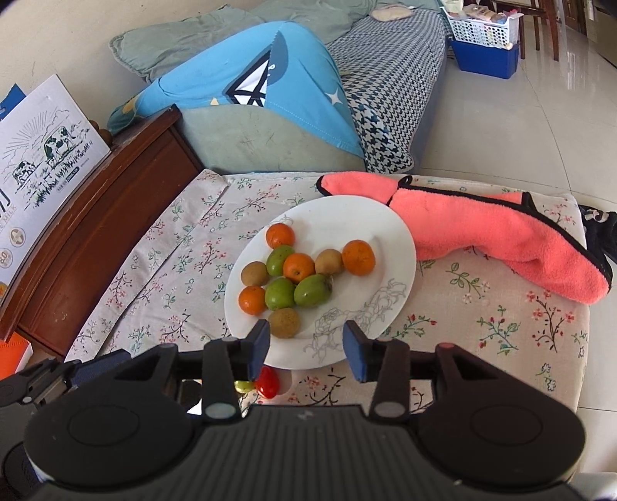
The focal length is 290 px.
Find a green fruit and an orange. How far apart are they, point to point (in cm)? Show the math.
Green fruit: pixel (313, 291), depth ≈ 25.4 cm
Orange: pixel (358, 258), depth ≈ 24.9 cm
Gap in the image plane ≈ 4.9 cm
Depth gap = 25.4 − 24.9 = 0.5 cm
Straight-line distance = √(gap in the image plane² + depth gap²) = √(4.9² + 0.5²) = 4.9 cm
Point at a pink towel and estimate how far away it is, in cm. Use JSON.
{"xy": [504, 225], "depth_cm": 20.1}
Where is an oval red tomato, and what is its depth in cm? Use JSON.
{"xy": [268, 385], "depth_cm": 22.5}
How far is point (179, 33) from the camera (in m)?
0.598
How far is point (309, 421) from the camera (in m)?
0.054
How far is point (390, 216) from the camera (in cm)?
28.3
